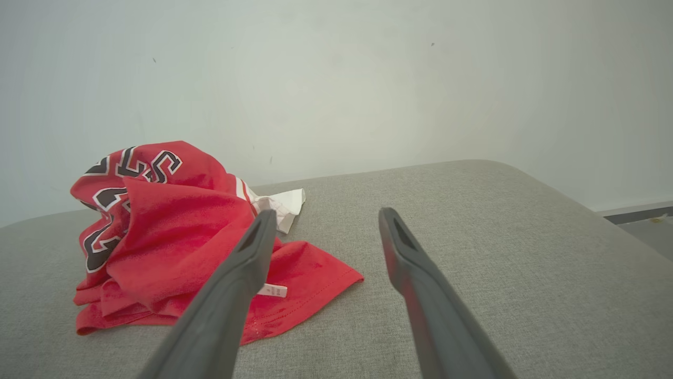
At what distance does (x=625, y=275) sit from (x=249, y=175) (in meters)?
0.64

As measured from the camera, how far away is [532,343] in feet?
0.59

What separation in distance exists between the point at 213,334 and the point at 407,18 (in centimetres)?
61.5

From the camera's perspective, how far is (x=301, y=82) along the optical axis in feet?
1.76

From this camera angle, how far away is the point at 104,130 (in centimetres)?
56.4

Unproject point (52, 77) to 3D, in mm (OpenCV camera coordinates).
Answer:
(-606, -284, 510)

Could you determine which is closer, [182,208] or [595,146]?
[182,208]

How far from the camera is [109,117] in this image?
552mm

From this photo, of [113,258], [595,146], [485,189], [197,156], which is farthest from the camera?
[595,146]

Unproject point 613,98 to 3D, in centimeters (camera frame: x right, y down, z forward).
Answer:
(64.0, -25.9, 56.5)

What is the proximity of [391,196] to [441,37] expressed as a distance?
1.237ft

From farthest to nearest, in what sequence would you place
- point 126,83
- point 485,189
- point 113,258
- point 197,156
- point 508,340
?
point 126,83, point 485,189, point 197,156, point 113,258, point 508,340

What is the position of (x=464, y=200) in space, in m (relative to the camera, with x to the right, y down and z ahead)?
(0.171, -0.014, 0.349)

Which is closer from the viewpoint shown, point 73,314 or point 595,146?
point 73,314

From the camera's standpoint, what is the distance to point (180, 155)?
0.894ft

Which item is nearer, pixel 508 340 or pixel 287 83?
pixel 508 340

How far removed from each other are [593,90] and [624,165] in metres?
0.24

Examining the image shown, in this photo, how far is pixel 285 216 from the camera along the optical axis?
0.32 meters

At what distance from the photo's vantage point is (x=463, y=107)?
22.42 inches

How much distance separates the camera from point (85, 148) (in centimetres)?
57.8

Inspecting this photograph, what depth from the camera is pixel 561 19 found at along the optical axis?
496 mm

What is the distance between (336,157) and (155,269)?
1.516 feet
